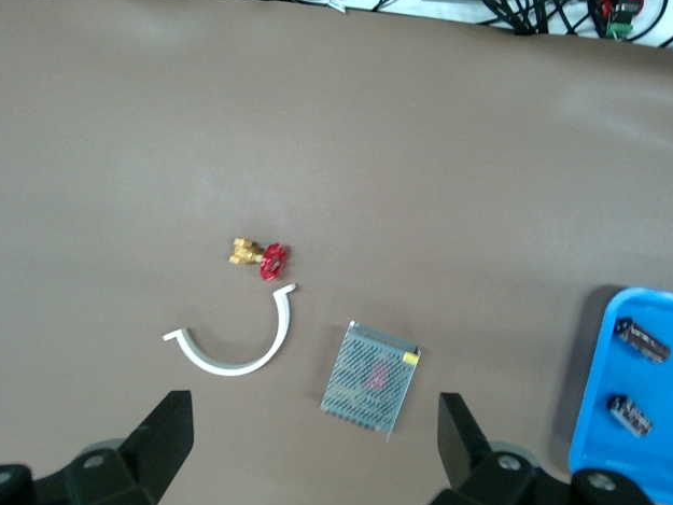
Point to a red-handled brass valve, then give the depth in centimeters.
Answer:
[260, 256], 56.4 centimeters

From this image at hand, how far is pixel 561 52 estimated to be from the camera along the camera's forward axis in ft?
1.746

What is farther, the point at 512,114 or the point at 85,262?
the point at 85,262

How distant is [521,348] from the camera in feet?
1.823

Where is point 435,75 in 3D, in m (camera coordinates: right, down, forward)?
(0.131, -0.234, 0.551)

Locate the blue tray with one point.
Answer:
(635, 395)

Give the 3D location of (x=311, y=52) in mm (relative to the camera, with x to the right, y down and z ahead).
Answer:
(-33, -271, 566)

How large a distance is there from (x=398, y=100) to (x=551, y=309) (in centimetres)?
34.5

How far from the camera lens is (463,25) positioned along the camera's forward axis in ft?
1.783

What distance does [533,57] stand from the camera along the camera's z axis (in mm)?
536

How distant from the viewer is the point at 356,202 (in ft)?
1.869

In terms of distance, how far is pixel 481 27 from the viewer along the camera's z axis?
1.775 ft

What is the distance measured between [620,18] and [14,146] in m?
0.843

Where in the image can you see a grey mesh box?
(369,379)

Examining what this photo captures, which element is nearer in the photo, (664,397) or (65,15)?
(664,397)

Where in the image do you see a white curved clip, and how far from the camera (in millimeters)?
[237,369], 585 millimeters

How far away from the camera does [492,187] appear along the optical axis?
0.550 metres

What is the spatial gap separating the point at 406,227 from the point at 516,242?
146mm

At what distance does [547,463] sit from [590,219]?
336 millimetres

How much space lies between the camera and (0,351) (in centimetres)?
63.7
